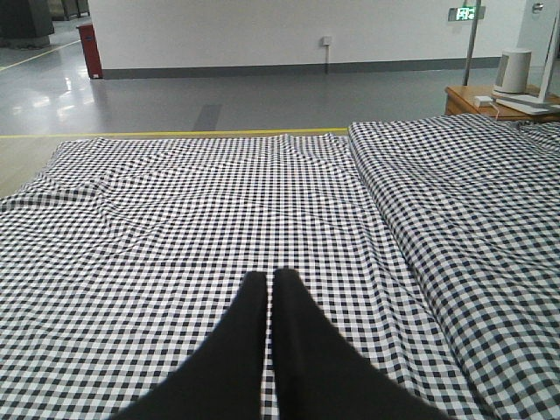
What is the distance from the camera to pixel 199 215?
3.426ft

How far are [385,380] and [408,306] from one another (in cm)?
72.0

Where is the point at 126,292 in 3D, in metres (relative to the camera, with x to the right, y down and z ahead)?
(-0.264, 0.187, 0.802)

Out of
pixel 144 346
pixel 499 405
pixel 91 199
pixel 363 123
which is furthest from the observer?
pixel 363 123

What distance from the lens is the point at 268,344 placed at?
0.10m

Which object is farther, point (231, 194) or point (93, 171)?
point (93, 171)

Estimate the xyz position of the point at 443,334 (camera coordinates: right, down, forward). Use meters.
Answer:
(0.266, 0.221, 0.672)

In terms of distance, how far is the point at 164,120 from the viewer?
11.365ft

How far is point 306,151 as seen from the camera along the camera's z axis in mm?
1392

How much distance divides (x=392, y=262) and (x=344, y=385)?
815 mm

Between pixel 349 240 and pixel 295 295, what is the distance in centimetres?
84.6

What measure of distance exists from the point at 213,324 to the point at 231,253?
20.4 cm

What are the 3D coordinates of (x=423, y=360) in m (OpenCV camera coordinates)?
(0.225, 0.248, 0.640)

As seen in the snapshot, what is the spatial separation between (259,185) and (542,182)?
665mm

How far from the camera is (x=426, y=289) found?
73.7 centimetres

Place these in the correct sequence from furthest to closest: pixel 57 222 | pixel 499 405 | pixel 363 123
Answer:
pixel 363 123 > pixel 57 222 > pixel 499 405

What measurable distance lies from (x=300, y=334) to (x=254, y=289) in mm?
24

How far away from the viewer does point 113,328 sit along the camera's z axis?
0.72m

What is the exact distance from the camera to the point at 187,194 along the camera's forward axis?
3.747ft

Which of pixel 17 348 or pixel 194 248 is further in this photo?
pixel 194 248

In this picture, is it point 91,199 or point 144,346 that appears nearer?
point 144,346

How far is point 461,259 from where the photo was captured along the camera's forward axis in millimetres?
731

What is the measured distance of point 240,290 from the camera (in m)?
0.10
